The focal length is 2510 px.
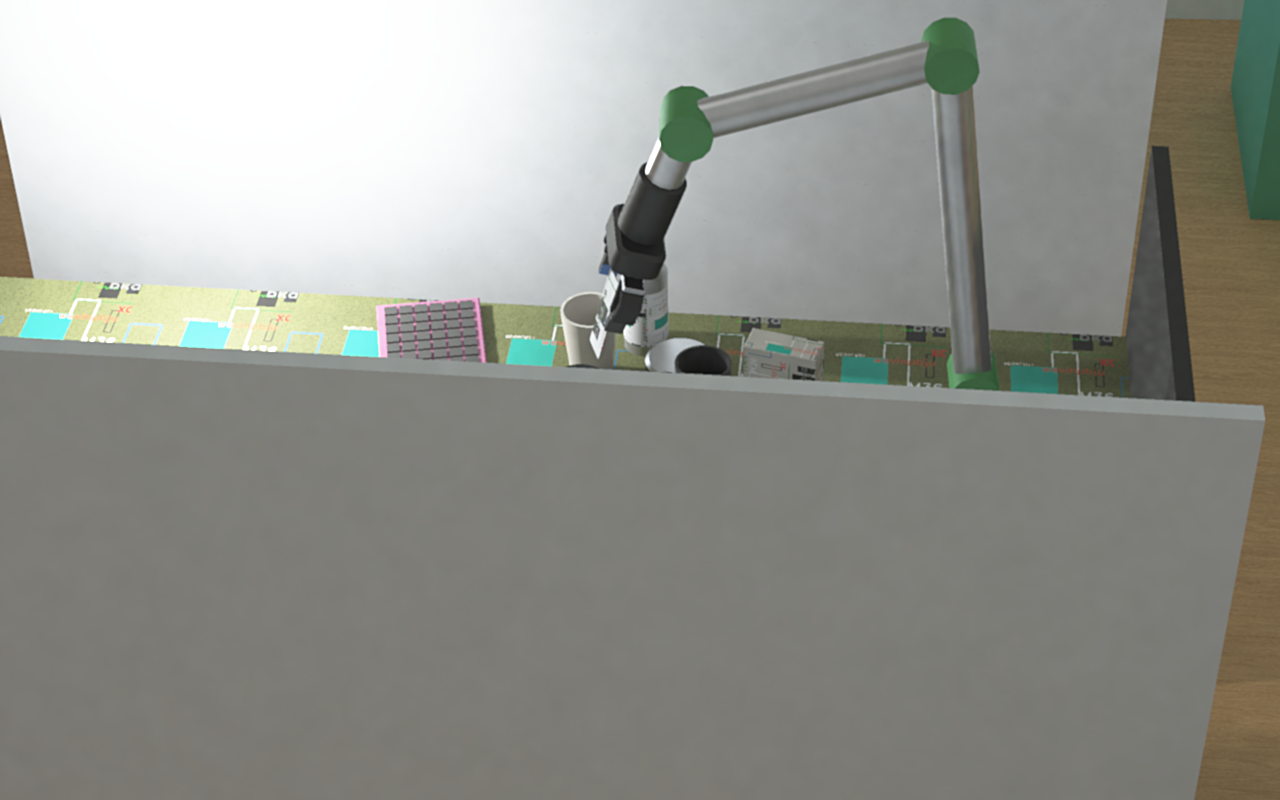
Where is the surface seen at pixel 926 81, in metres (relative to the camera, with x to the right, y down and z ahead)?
(0.281, -0.312, 2.458)

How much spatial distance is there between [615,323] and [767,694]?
0.456 meters

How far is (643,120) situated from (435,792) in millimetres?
1055

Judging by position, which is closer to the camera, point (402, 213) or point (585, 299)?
point (585, 299)

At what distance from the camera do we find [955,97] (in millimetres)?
2479

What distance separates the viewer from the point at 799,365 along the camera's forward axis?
2824 mm

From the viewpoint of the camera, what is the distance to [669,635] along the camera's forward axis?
235.9 centimetres

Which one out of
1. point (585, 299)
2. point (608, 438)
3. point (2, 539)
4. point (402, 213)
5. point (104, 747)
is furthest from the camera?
point (402, 213)

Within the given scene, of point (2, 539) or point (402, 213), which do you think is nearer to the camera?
point (2, 539)

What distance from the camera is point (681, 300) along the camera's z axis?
3414 millimetres

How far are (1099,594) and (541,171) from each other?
49.72 inches

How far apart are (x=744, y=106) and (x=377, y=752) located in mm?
740

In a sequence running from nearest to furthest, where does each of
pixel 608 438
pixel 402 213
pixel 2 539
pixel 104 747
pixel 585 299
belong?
pixel 608 438 < pixel 2 539 < pixel 104 747 < pixel 585 299 < pixel 402 213

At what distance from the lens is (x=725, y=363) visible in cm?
291.7

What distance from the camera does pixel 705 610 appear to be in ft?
7.656

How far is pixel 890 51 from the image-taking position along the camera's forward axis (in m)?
2.471

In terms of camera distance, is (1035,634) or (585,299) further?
(585,299)

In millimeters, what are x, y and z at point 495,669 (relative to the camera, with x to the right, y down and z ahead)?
(-139, 259, 2412)

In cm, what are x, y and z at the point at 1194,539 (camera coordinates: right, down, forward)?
(49.0, 12.3, 221.6)

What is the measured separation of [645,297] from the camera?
3.033m

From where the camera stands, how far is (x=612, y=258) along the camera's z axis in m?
2.591

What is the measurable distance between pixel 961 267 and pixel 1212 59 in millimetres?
2822

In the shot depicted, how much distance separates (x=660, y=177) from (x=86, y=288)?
1002mm
